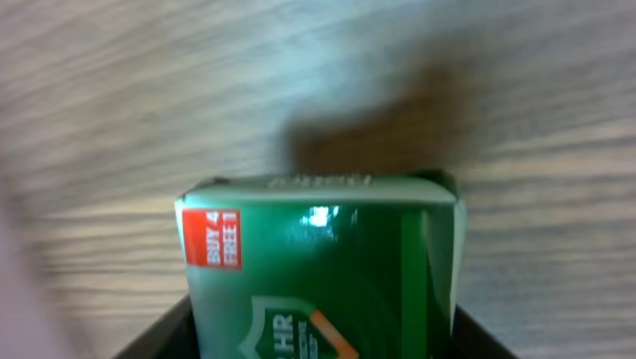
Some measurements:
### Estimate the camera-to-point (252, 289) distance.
3.0 inches

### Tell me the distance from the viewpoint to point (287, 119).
5.1 inches

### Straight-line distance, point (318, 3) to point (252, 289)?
3.3 inches

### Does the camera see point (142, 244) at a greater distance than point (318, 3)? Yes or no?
yes

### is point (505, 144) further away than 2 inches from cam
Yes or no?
yes

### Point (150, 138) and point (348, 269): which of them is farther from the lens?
point (150, 138)

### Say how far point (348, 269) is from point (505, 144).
3.0 inches

